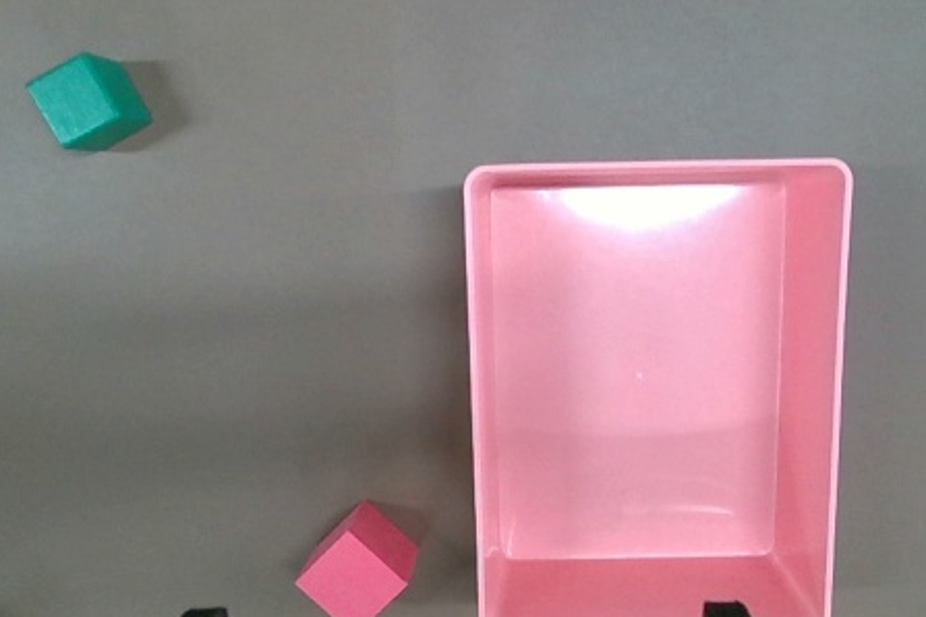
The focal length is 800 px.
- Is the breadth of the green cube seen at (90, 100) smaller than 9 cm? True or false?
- True
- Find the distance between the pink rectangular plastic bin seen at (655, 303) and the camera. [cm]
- It's 60.3 cm away.
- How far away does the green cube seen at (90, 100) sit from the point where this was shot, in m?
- Estimated at 0.541 m.
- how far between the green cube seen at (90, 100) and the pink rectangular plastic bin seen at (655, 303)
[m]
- Close to 0.422 m.
